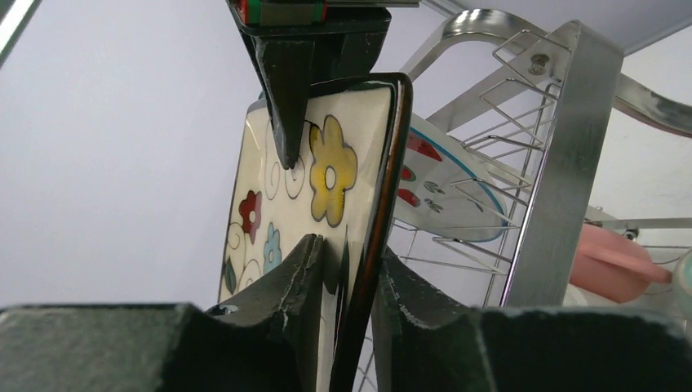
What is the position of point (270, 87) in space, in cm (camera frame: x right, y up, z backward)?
(-3.5, 4.9, -15.5)

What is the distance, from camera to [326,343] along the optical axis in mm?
117

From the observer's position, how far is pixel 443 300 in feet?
0.265

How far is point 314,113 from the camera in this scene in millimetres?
162

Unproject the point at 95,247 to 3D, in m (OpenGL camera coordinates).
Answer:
(-0.409, -0.076, -0.561)

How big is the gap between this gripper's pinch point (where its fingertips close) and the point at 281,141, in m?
0.066

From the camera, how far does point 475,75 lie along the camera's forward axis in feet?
2.357

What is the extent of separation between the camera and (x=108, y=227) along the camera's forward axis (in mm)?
567

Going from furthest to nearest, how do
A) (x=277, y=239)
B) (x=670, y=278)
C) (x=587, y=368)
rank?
(x=670, y=278) > (x=277, y=239) > (x=587, y=368)

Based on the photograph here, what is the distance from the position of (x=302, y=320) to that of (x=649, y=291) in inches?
18.50

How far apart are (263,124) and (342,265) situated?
0.482 feet

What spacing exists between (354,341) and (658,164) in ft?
2.055

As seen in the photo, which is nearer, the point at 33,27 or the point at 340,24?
the point at 340,24

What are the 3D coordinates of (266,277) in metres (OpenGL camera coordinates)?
(-0.023, -0.021, -0.096)

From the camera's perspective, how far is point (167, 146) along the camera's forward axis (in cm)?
59.1

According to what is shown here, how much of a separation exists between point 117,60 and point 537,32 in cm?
63.6

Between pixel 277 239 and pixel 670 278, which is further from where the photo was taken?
pixel 670 278

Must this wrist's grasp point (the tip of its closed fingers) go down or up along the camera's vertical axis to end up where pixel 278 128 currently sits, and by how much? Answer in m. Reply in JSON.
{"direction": "up", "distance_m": 0.054}

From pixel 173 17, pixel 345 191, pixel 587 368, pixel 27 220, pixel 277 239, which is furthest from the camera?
pixel 173 17

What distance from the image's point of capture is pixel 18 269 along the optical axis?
0.538 meters

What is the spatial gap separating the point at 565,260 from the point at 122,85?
0.672 m

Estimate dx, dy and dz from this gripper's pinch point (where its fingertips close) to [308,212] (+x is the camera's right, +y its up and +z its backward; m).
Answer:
(-0.017, 0.012, -0.010)

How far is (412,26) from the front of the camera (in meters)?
0.666

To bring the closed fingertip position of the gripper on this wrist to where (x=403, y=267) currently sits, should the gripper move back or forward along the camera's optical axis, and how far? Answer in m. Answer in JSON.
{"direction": "back", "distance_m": 0.045}

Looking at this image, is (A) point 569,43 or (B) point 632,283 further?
(B) point 632,283

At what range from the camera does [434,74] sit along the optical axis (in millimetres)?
698

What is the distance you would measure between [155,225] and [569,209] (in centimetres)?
59.4
